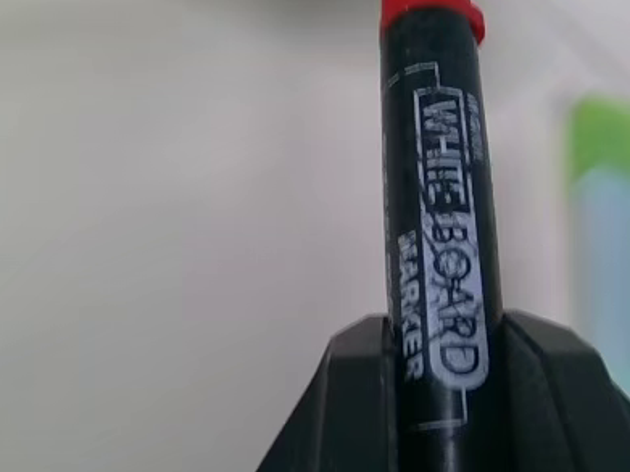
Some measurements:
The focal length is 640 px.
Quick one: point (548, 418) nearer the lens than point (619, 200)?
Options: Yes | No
Yes
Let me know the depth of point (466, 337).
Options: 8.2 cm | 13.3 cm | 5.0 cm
8.2 cm
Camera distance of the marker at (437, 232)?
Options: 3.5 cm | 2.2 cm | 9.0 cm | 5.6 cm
9.0 cm
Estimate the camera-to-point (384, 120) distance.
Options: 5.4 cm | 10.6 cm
10.6 cm
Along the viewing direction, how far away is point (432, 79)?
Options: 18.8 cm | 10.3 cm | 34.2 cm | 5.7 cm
10.3 cm
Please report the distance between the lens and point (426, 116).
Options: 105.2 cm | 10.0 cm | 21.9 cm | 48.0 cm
10.0 cm
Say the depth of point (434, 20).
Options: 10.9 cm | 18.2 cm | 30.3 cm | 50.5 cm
10.9 cm
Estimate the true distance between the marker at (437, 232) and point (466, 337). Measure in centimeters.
1.6 cm
